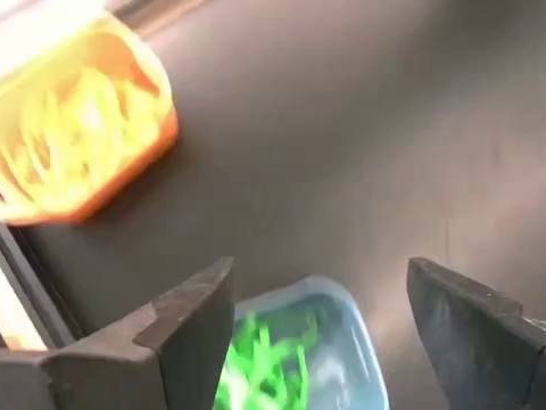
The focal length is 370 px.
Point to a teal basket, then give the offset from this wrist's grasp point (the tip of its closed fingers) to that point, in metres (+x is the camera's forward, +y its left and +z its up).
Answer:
(349, 330), offset (0.145, -0.039, -0.068)

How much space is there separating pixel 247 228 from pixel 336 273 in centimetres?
8.2

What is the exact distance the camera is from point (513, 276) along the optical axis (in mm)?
290

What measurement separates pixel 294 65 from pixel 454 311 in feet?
1.001

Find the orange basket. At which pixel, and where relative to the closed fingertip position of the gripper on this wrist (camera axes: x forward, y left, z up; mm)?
(58, 125), offset (197, 189, 84)

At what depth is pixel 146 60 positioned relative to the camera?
0.286 metres

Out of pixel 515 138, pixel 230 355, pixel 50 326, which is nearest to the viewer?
pixel 230 355

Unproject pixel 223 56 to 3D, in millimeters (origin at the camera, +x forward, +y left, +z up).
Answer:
(347, 46, 139)

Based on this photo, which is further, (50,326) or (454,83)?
(454,83)

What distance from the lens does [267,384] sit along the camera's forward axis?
0.254 m

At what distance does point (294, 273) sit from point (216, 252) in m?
0.066

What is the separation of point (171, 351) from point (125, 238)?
270mm

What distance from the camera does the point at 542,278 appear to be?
289 mm

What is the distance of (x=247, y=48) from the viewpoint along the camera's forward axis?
34.8 centimetres

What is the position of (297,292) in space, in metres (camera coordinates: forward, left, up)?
(0.273, -0.018, -0.065)

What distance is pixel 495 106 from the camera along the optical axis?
32.6 centimetres

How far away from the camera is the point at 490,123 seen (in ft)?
1.055

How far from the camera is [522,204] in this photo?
30.4 cm

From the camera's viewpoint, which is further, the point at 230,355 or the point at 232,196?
the point at 232,196
